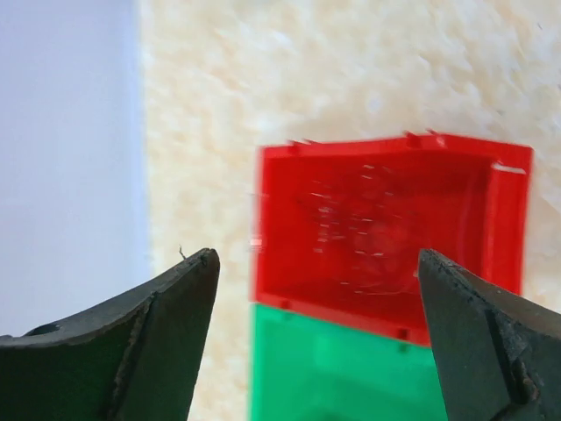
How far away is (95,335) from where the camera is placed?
0.243 ft

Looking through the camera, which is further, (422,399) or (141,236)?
(141,236)

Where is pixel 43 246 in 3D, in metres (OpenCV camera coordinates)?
(-0.277, 0.042, 0.471)

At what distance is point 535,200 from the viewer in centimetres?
23.8

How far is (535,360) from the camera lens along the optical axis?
0.210 feet

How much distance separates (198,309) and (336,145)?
15.7 centimetres

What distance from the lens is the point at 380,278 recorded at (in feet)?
1.00

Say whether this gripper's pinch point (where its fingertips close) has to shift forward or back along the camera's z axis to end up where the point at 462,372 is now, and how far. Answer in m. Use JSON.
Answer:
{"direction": "back", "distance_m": 0.050}

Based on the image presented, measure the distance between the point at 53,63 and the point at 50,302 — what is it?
293 mm

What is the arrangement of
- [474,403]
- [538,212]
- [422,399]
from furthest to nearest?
[422,399] → [538,212] → [474,403]

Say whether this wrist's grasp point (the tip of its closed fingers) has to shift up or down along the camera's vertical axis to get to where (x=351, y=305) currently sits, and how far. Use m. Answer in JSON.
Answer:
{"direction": "down", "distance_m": 0.046}

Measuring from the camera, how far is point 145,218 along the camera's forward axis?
21.15 inches

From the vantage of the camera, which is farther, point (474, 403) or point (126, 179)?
point (126, 179)

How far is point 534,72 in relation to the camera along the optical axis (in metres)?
0.24

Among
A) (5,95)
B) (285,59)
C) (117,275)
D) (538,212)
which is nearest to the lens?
(538,212)

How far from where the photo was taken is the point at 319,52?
351 millimetres

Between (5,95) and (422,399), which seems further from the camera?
(5,95)

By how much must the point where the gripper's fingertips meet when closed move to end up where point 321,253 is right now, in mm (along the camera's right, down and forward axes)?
(22, 19, 183)

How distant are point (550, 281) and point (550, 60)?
0.15 meters

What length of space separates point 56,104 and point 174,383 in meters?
0.49

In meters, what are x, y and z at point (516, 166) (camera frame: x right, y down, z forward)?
(0.142, -0.027, 0.213)

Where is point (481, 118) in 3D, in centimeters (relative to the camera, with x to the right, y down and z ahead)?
(14.5, -6.6, 25.9)

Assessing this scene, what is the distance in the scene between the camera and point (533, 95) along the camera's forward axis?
23.8 cm

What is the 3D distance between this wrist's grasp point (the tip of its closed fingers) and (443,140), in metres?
0.11

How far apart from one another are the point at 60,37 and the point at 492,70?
0.51m

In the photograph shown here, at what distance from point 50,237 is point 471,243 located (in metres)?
0.47

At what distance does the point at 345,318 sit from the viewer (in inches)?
9.52
